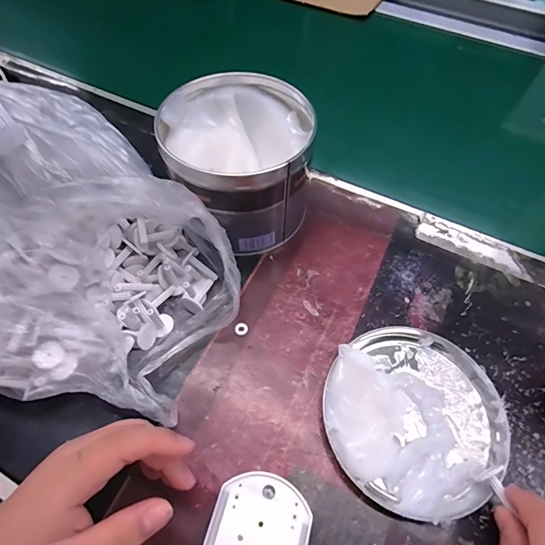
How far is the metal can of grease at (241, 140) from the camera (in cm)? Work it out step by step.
Endpoints: (237, 72), (238, 255)
Real span ≈ 16.7 cm
Span in the image = √((238 - 237)² + (255 - 72)²) = 183 px
Focal length ≈ 370 px
Depth = focal length · real span / span in the image = 370 · 16.7 / 183 = 33.8 cm
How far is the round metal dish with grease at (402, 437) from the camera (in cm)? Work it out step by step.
Endpoints: (416, 329), (416, 521)
Real span ≈ 13.8 cm
Span in the image = 521 - 329 = 192 px
Depth = focal length · real span / span in the image = 370 · 13.8 / 192 = 26.6 cm
